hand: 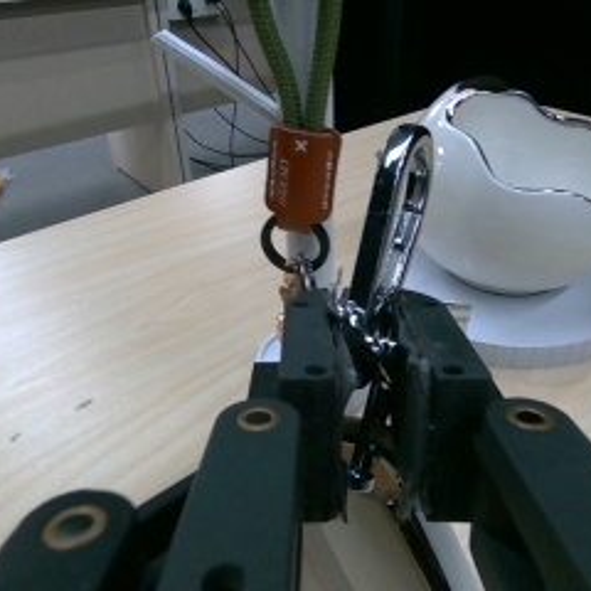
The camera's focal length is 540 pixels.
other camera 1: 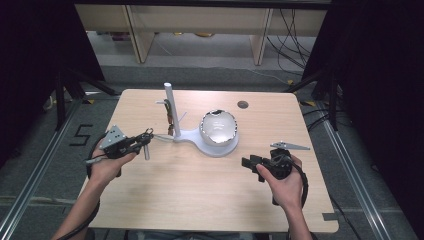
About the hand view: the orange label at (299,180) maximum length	3.6 cm
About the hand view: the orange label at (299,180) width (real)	2.4 cm
